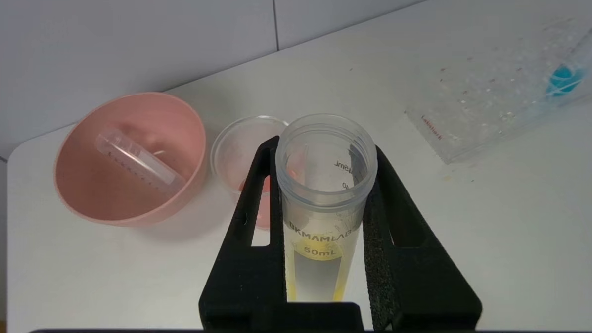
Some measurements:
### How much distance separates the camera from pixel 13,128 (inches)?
15.0 inches

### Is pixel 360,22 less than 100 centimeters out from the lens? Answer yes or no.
yes

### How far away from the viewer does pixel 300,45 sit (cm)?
47.8 centimeters

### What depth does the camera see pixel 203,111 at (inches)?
16.9 inches

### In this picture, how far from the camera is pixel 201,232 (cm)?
35.7 centimeters

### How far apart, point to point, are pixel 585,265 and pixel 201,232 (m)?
0.398 meters

